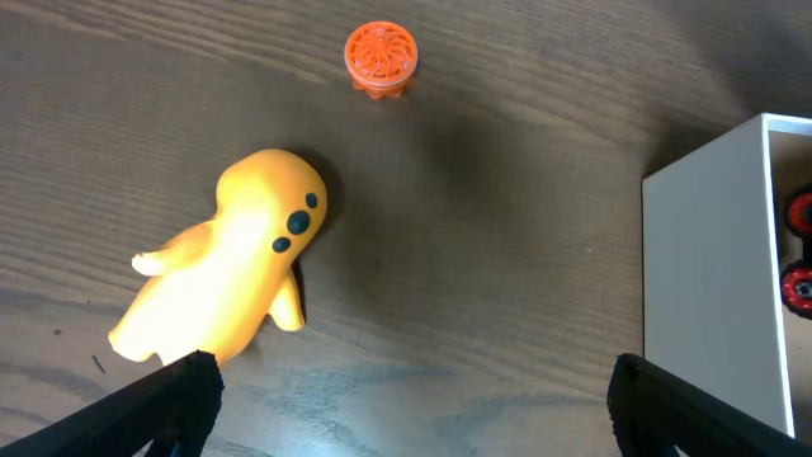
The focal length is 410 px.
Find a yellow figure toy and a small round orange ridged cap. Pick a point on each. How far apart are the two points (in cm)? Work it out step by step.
Yellow figure toy: at (221, 283), depth ≈ 21.2 cm
Small round orange ridged cap: at (382, 46), depth ≈ 28.9 cm
Gap across the image ≈ 17.5 cm
Depth gap = 28.9 - 21.2 = 7.7 cm
Total distance = sqrt(gap across the image^2 + depth gap^2) = sqrt(17.5^2 + 7.7^2) = 19.1 cm
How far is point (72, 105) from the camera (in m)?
0.290
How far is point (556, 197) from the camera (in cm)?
29.8
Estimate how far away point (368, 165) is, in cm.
29.4
